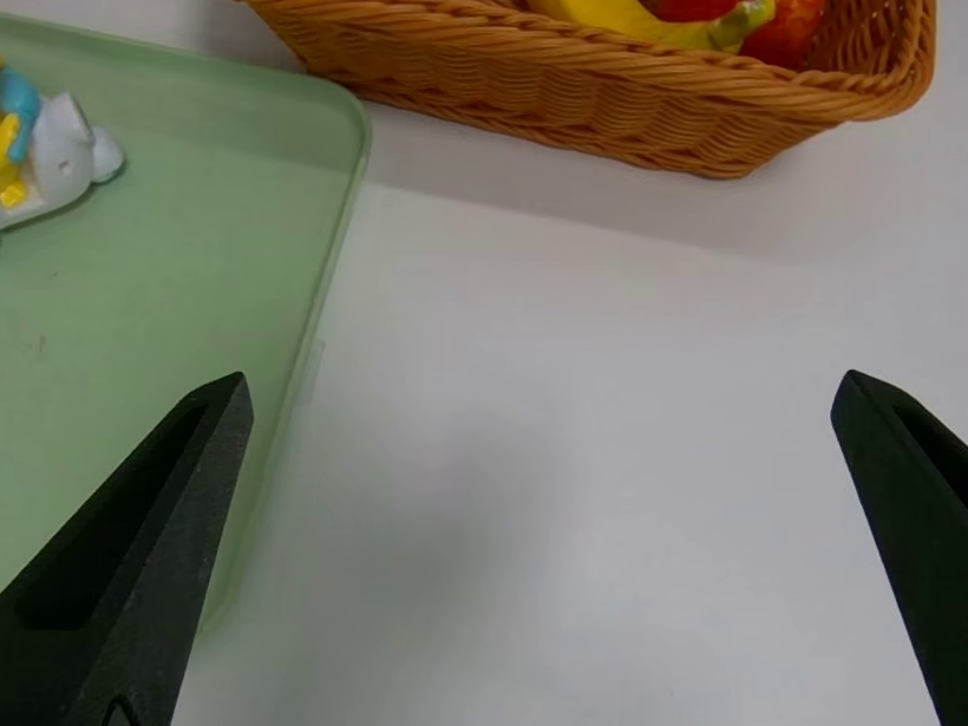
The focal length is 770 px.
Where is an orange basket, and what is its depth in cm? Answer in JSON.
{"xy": [511, 72], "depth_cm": 30.3}
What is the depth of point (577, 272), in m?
0.34
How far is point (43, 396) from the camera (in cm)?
30.1
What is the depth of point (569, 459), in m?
0.31
